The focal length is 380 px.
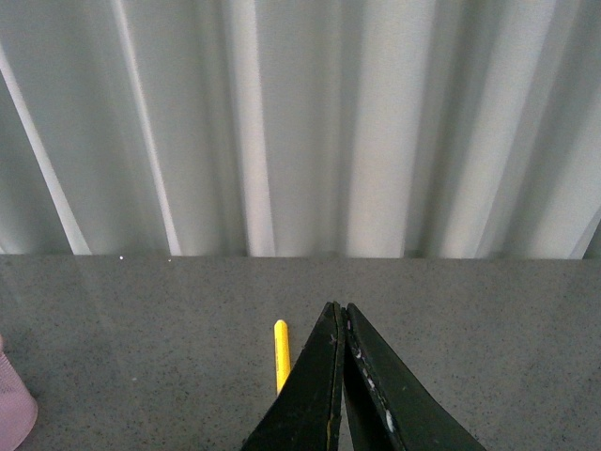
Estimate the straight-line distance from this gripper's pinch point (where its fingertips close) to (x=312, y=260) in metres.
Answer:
0.499

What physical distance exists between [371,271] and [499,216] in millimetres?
215

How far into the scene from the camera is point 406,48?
1.421 ft

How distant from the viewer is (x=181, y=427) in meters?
0.359

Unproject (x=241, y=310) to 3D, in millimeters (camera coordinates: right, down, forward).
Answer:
(-79, 107, 499)

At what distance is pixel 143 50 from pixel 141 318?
0.335 m

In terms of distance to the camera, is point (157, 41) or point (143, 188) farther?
point (143, 188)

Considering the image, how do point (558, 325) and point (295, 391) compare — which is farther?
point (558, 325)

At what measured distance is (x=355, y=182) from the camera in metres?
0.556

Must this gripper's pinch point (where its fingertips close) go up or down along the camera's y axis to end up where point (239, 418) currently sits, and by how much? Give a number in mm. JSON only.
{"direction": "down", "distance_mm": 162}

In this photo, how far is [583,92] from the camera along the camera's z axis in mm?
490

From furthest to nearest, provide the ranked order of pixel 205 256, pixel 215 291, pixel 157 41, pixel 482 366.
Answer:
1. pixel 205 256
2. pixel 215 291
3. pixel 157 41
4. pixel 482 366

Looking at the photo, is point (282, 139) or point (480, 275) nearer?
point (282, 139)

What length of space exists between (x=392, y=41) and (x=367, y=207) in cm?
22.7

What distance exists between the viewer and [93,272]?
0.574 metres

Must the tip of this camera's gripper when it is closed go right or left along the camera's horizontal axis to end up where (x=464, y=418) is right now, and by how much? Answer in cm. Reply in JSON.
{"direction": "right", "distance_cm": 15.3}

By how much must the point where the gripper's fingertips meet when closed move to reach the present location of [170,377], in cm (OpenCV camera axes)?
(-15.2, 13.9, 30.8)

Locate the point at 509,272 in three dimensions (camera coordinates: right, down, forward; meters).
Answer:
(0.319, 0.064, 0.569)

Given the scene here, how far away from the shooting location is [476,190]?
1.743ft

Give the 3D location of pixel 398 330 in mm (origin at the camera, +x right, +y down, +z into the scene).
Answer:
(121, 125, 465)

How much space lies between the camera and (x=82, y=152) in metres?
0.529

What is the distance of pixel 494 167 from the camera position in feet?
1.654

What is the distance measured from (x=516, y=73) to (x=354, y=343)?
1.583 ft

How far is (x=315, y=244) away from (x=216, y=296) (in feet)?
0.640

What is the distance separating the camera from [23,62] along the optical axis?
1.457ft

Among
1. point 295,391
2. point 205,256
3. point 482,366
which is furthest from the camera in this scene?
point 205,256

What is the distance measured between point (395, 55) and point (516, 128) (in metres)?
0.180
